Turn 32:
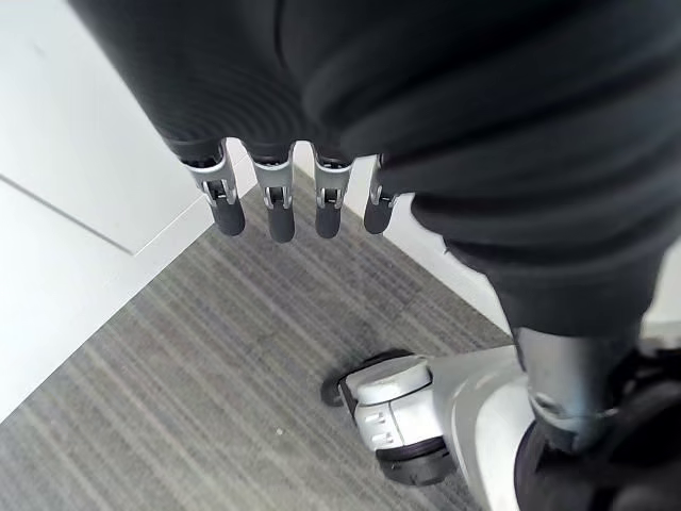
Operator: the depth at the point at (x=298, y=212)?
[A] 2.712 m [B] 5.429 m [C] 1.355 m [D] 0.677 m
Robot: [D] 0.677 m
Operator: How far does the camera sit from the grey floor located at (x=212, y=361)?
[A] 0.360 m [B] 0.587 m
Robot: [B] 0.587 m
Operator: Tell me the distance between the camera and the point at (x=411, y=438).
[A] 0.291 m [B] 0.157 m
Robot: [A] 0.291 m
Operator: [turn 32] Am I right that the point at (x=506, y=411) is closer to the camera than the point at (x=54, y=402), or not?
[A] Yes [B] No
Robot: [A] Yes
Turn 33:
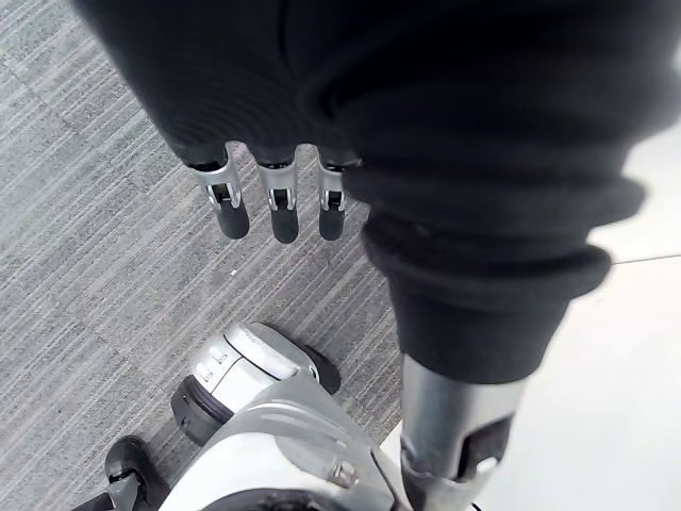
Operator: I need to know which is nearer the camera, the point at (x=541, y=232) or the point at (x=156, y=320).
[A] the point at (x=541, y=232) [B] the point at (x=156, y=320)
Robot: [A] the point at (x=541, y=232)
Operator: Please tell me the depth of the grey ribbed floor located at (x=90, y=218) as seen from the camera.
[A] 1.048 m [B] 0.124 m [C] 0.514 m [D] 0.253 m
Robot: [C] 0.514 m
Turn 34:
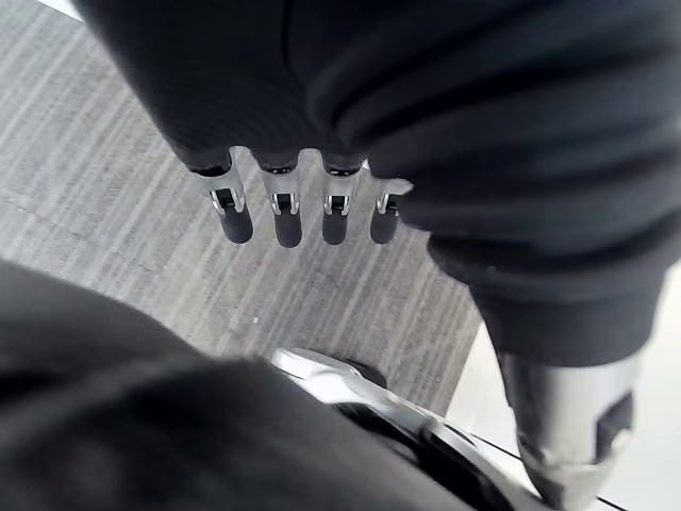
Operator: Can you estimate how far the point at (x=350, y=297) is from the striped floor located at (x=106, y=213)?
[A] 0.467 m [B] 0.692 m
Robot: [A] 0.467 m
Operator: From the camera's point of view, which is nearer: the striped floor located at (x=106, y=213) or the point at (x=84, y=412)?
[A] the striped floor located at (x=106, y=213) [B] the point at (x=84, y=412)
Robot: [B] the point at (x=84, y=412)
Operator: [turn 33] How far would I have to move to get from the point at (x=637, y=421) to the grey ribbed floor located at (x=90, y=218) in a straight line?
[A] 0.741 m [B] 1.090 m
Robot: [A] 0.741 m
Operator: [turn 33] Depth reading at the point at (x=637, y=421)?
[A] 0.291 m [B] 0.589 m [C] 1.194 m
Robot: [A] 0.291 m
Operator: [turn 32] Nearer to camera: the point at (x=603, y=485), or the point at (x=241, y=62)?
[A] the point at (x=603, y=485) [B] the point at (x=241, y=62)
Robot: [B] the point at (x=241, y=62)
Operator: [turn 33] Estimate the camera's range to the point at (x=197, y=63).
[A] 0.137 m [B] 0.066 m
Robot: [B] 0.066 m
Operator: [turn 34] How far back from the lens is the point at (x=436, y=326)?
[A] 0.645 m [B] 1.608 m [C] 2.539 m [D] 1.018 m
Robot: [A] 0.645 m
